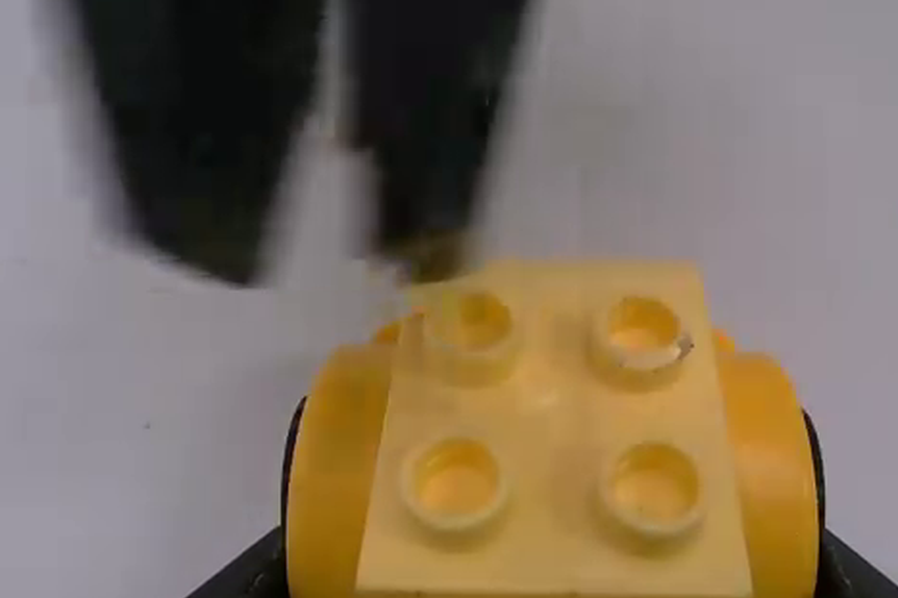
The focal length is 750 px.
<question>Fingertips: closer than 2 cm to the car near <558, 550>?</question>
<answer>no</answer>
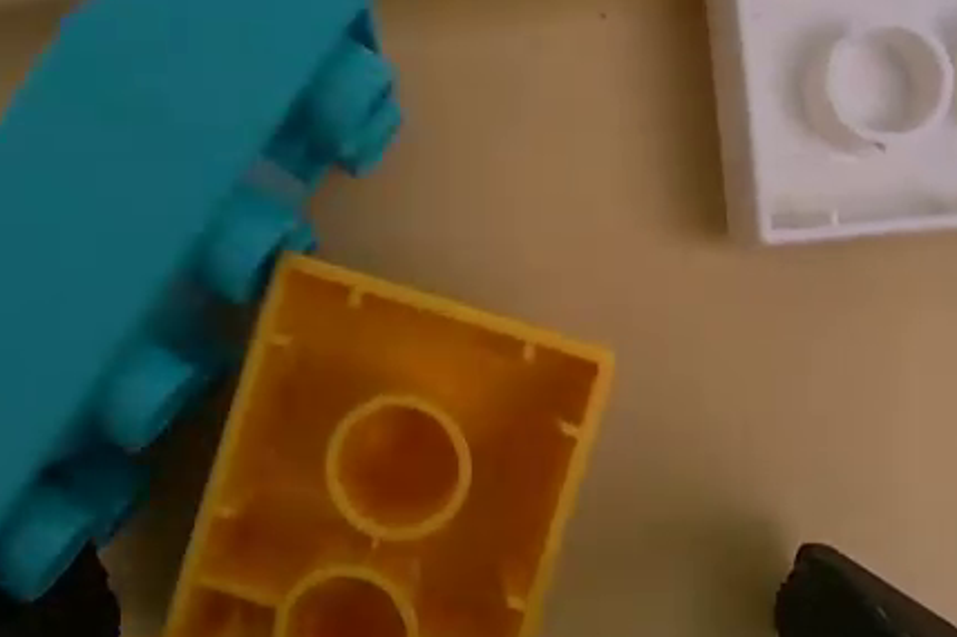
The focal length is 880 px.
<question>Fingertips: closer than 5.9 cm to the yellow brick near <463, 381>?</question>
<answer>yes</answer>
